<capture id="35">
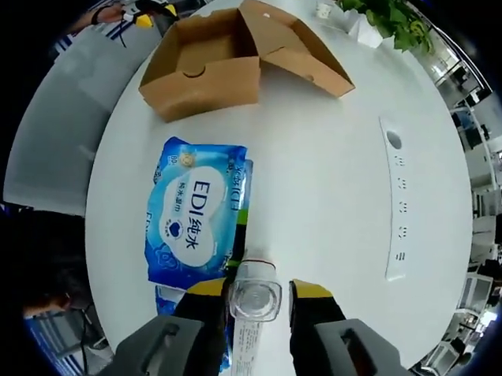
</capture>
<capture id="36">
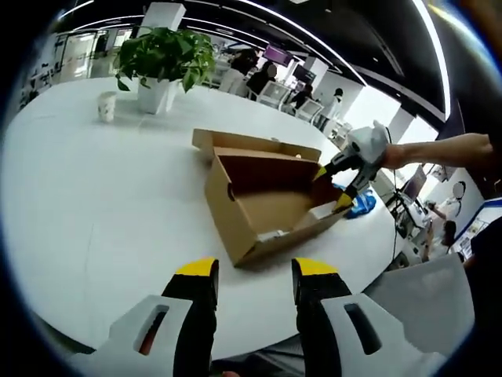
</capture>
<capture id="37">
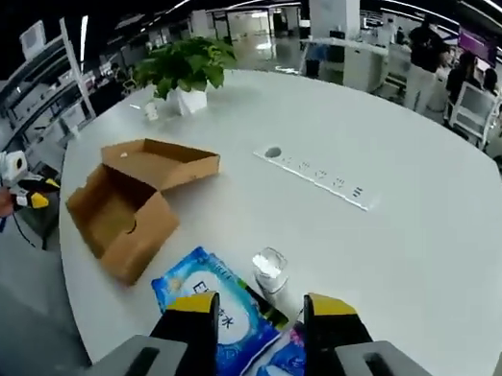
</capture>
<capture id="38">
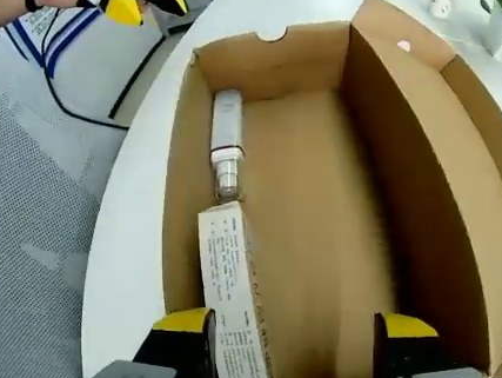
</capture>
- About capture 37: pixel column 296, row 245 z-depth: 30.4 cm.
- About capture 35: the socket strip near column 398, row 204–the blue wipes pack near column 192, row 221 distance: 30.6 cm.
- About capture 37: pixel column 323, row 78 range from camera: 327.9 cm.
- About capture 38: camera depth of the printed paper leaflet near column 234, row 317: 11.5 cm.
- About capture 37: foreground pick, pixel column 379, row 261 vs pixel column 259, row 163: Pixel column 379, row 261.
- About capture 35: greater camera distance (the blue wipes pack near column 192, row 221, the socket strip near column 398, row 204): The socket strip.
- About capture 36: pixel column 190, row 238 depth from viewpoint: 23.1 cm.
